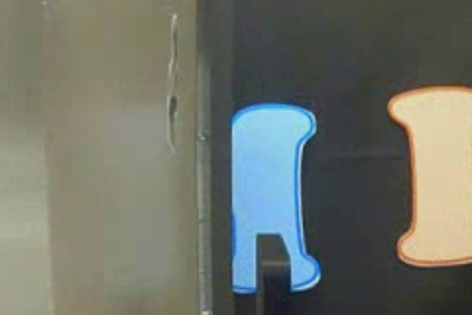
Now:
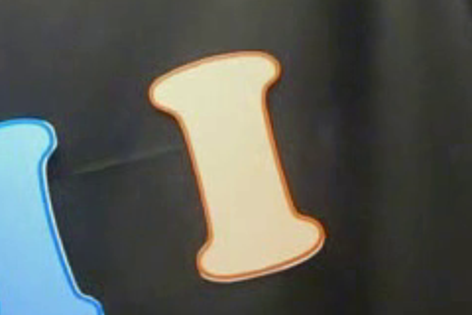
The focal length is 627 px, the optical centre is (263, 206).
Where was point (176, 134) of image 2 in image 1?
[403, 142]
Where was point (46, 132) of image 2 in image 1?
[307, 120]
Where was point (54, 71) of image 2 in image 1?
[319, 71]
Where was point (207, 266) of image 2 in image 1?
[405, 251]
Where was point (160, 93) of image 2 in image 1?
[397, 107]
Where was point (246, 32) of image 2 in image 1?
[470, 72]
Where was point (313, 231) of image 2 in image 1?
out of view
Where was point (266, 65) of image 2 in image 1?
out of view
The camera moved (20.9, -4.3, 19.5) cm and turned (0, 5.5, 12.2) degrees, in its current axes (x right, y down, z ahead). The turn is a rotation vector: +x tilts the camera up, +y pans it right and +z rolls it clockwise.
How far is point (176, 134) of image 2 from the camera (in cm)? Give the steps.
In image 1: (403, 142)
Lens distortion: too large to triangulate
Depth by eye: about 78.0 cm
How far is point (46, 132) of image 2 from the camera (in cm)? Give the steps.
In image 1: (307, 120)
Lens distortion: too large to triangulate
Depth by eye: about 73.0 cm
